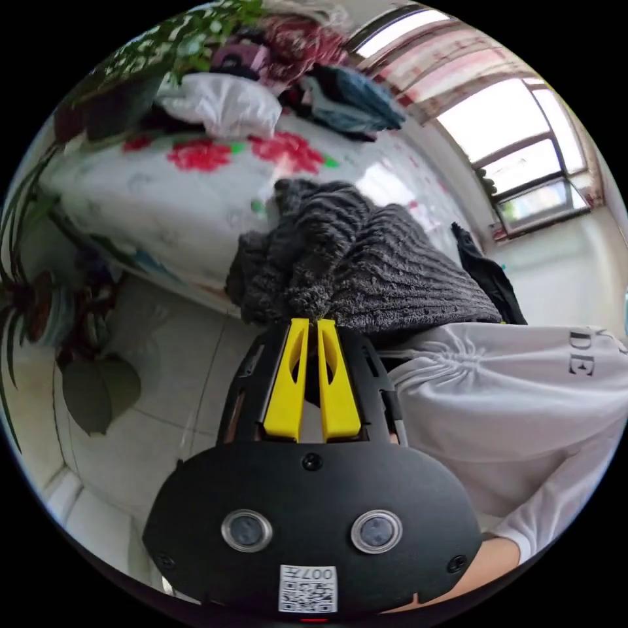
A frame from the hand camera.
camera-nearest of point [405, 204] and point [180, 347] = point [405, 204]
estimated depth of point [237, 179] (m) = 0.253
Euclidean point [237, 179]–point [161, 307] (m) = 0.935
dist point [399, 180] to point [180, 347] (m) = 1.368
point [405, 204] → point [195, 318] length (m) = 1.161
distance from camera to point [195, 318] (m) = 0.909
point [399, 180] camera depth (m) = 0.629
